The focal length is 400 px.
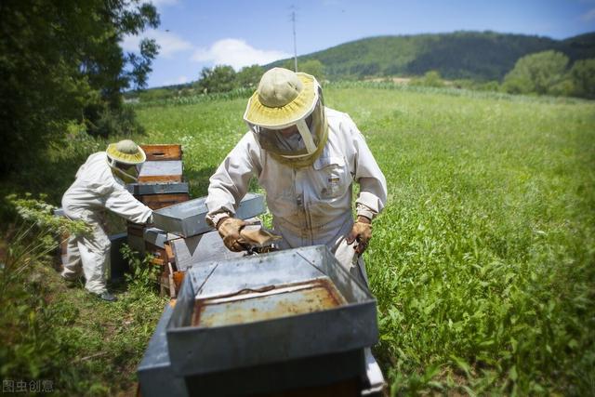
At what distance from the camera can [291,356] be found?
1.52 m

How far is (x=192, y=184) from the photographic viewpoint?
8.39 meters

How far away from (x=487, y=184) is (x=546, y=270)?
4.23 meters

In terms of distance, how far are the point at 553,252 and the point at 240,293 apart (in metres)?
2.74

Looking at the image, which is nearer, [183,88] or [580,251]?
[580,251]

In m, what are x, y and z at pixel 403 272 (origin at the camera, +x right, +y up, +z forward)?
(1.05, -0.74, 3.97)

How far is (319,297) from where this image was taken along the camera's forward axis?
6.78 feet

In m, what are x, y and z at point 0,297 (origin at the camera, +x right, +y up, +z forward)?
(-2.27, -0.76, 3.06)

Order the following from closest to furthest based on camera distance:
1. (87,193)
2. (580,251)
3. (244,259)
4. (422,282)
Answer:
(244,259) < (580,251) < (422,282) < (87,193)

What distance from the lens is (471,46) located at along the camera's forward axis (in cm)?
5725

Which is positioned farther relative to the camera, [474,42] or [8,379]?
[474,42]

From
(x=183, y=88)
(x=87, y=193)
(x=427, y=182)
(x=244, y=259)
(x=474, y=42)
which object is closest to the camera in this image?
(x=244, y=259)

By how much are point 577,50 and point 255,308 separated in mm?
9197

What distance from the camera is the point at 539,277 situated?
3.27m

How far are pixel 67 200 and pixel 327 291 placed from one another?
416 cm

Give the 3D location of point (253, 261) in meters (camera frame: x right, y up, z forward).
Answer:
(-0.25, -0.35, 2.24)

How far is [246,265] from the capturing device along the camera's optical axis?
226 cm

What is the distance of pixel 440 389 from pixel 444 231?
230cm

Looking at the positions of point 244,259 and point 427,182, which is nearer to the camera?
point 244,259

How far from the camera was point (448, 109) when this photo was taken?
22.2 metres

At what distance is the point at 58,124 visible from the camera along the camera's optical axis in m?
8.05

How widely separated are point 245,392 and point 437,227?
3925mm

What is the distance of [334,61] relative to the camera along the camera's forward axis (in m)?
43.7
